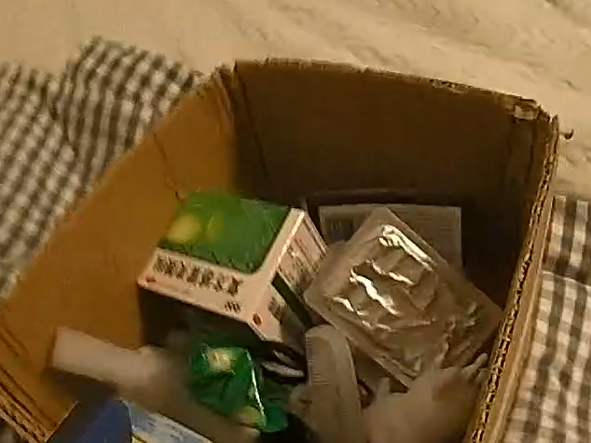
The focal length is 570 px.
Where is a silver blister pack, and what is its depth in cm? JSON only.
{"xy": [402, 291], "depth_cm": 29.3}
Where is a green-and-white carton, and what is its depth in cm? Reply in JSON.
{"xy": [229, 254], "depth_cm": 30.9}
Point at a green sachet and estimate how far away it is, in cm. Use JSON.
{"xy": [225, 375], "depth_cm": 26.2}
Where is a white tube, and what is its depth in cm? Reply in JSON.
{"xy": [108, 356], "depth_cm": 26.7}
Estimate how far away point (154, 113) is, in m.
0.459
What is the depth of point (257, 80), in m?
0.361
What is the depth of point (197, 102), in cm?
33.7
